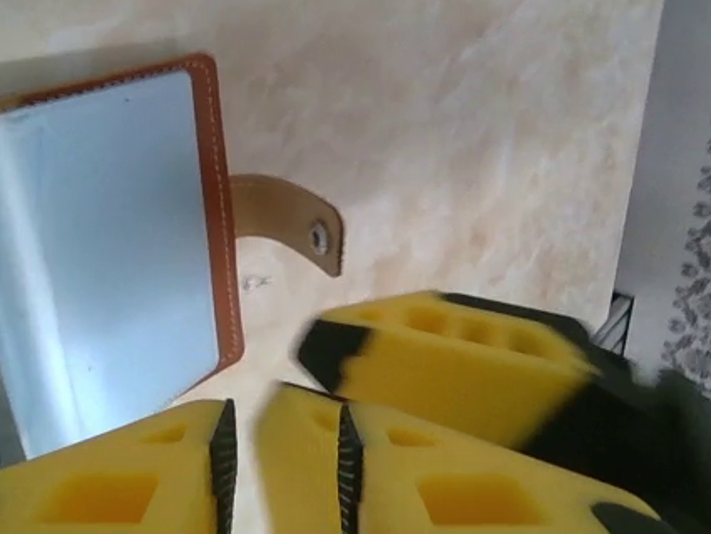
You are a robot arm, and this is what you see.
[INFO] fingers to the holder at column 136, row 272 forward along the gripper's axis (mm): 79
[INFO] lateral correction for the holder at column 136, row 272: left
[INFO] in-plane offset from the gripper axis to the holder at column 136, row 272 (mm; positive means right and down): -41, 24
